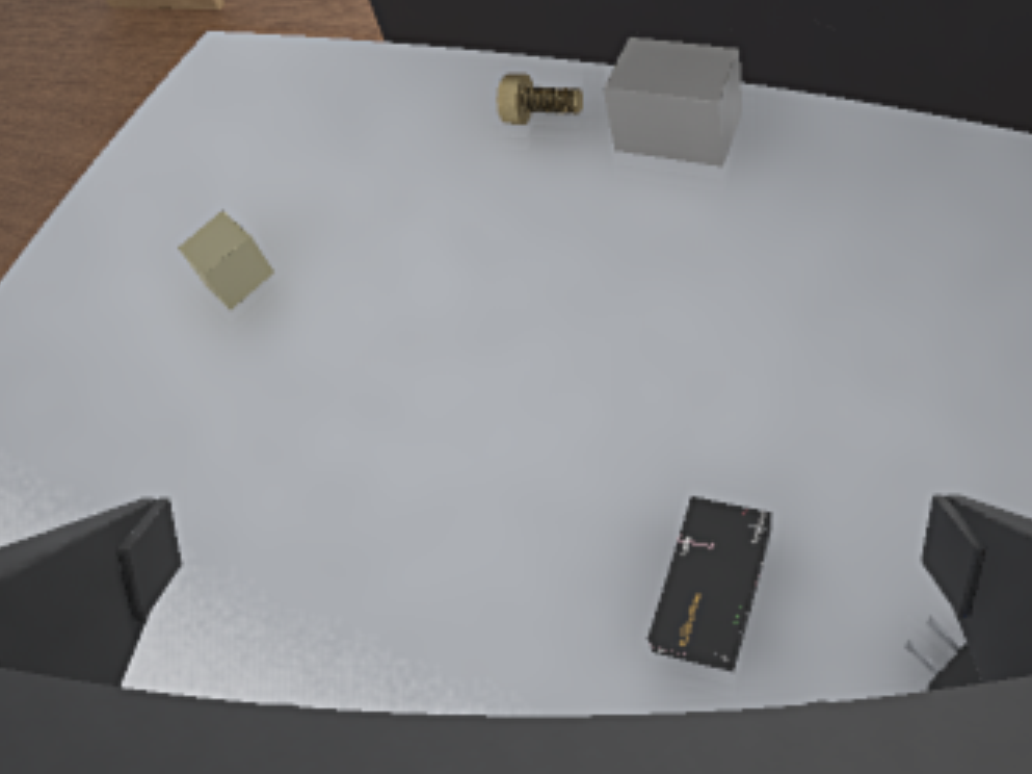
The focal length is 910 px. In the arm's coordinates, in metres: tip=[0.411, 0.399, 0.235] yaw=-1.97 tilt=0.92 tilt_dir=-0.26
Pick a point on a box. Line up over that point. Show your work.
Box: pixel (712, 585)
Going straight down, the gripper lands at: (670, 771)
Offset right in the image ≈ 0.020 m
Offset up in the image ≈ 0.067 m
Image right, in the arm's axes = (cos(yaw), sin(yaw)) = (cos(-1.97), sin(-1.97)) = (-0.389, -0.921)
Image up, in the arm's axes = (-sin(yaw), cos(yaw)) = (0.921, -0.389)
Move = offset right × image right + offset up × image up = 0.020 × (-0.389, -0.921) + 0.067 × (0.921, -0.389) = (0.054, -0.044) m
New position = tip + move = (0.411, 0.399) + (0.054, -0.044) = (0.465, 0.355) m
Distance to move = √(0.054² + (-0.044)²) = 0.070 m
Lined up already (within 0.02 m)? 0.070 ≥ 0.02, so no
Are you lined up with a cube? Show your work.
Cube: pixel (226, 260)
Going straight down, the gripper lands at: (670, 771)
Offset right in the image ≈ -0.219 m
Offset up in the image ≈ 0.259 m
Image right, in the arm's axes = (cos(yaw), sin(yaw)) = (cos(-1.97), sin(-1.97)) = (-0.389, -0.921)
Image up, in the arm's axes = (-sin(yaw), cos(yaw)) = (0.921, -0.389)
Move = offset right × image right + offset up × image up = -0.219 × (-0.389, -0.921) + 0.259 × (0.921, -0.389) = (0.324, 0.101) m
New position = tip + move = (0.411, 0.399) + (0.324, 0.101) = (0.735, 0.500) m
Distance to move = √(0.324² + 0.101²) = 0.339 m
Lined up (within 0.02 m)? 0.339 ≥ 0.02, so no
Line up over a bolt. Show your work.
Bolt: pixel (534, 101)
Going straight down, the gripper lands at: (670, 771)
Offset right in the image ≈ -0.051 m
Offset up in the image ≈ 0.363 m
Image right, in the arm's axes = (cos(yaw), sin(yaw)) = (cos(-1.97), sin(-1.97)) = (-0.389, -0.921)
Image up, in the arm's axes = (-sin(yaw), cos(yaw)) = (0.921, -0.389)
Move = offset right × image right + offset up × image up = -0.051 × (-0.389, -0.921) + 0.363 × (0.921, -0.389) = (0.354, -0.094) m
New position = tip + move = (0.411, 0.399) + (0.354, -0.094) = (0.765, 0.305) m
Distance to move = √(0.354² + (-0.094)²) = 0.366 m
Lined up already (within 0.02 m)? 0.366 ≥ 0.02, so no
